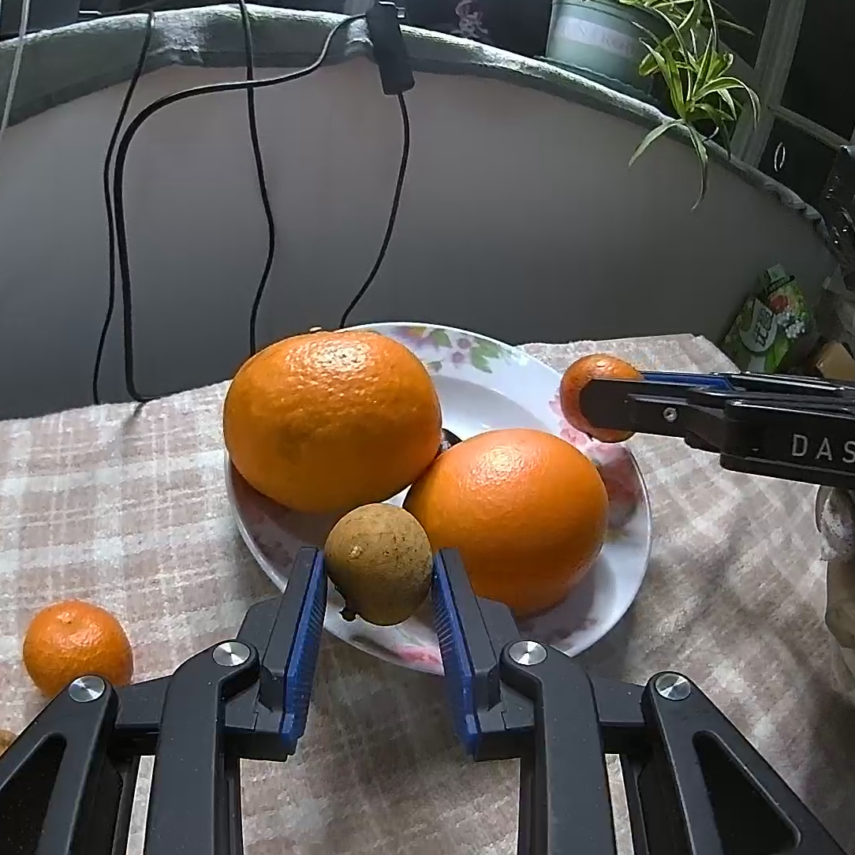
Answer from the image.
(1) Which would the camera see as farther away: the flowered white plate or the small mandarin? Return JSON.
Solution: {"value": "flowered white plate"}
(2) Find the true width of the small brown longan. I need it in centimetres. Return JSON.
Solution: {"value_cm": 2.5}
